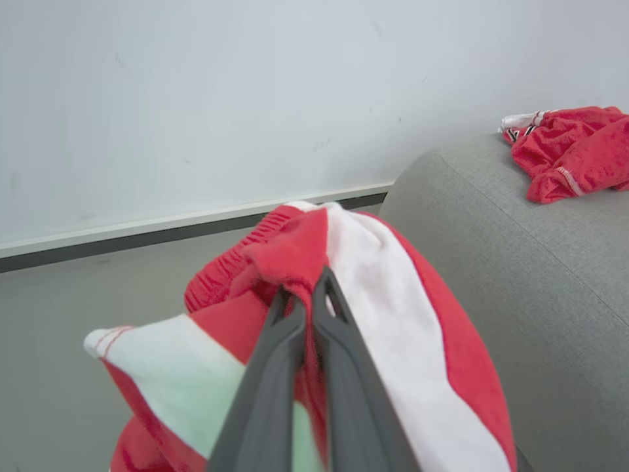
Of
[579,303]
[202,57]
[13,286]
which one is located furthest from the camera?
[13,286]

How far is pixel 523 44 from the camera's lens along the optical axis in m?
0.773

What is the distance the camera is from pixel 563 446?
38.2 centimetres

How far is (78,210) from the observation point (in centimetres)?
58.1

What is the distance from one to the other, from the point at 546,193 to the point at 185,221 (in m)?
0.643

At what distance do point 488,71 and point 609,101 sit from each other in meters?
0.699

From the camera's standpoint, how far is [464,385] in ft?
0.311

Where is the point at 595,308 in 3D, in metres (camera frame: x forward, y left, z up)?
(0.360, -0.318, -0.082)

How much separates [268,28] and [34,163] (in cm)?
43.8

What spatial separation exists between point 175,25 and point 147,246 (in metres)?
0.439

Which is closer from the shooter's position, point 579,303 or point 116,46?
point 579,303

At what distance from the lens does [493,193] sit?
1.524ft

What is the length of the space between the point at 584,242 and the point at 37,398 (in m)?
0.806

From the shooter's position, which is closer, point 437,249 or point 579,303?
point 579,303

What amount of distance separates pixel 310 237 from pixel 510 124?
577 millimetres

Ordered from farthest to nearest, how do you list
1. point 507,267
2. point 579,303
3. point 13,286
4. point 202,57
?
point 13,286 > point 202,57 > point 507,267 > point 579,303

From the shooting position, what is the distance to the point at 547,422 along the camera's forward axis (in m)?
0.395

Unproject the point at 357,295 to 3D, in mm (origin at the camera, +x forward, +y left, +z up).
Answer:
(107, -14, -20)

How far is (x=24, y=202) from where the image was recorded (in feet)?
1.723

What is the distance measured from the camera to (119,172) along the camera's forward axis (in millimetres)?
568

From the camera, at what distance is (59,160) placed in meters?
0.510

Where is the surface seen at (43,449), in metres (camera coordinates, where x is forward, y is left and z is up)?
(0.412, 0.389, -0.306)

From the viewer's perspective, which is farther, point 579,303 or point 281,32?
point 281,32
